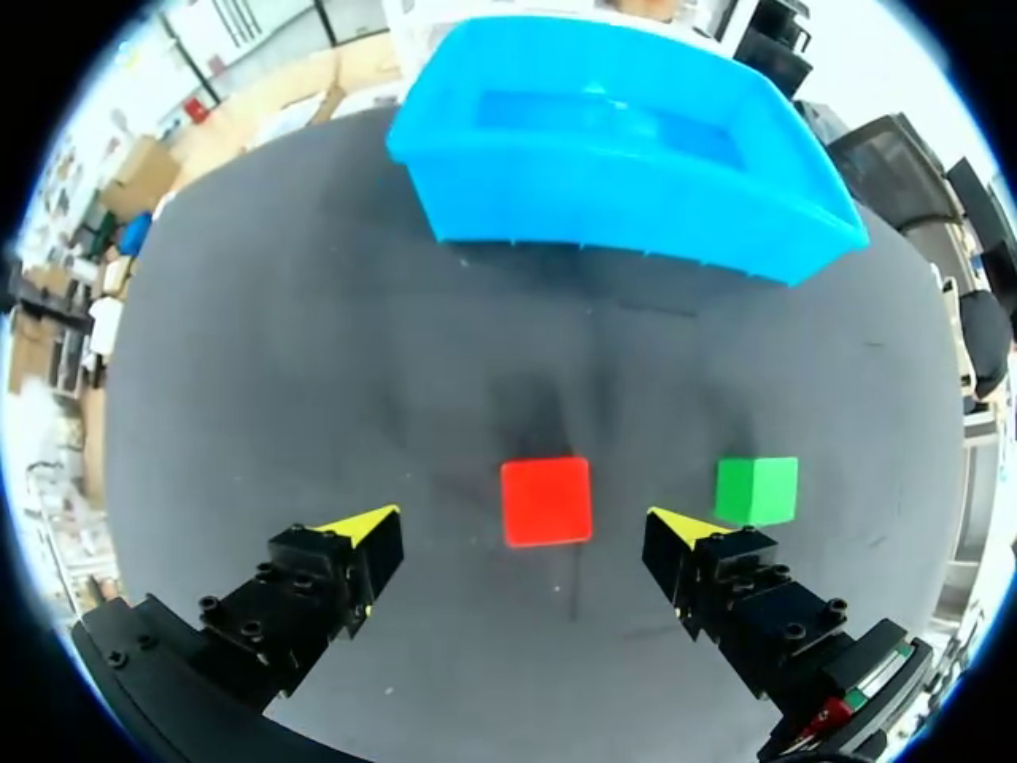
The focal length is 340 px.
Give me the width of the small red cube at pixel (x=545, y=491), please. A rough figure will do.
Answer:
About 1 in
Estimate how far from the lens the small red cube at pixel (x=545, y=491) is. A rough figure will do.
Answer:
About 4 in
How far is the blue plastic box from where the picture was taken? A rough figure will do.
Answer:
About 4 in
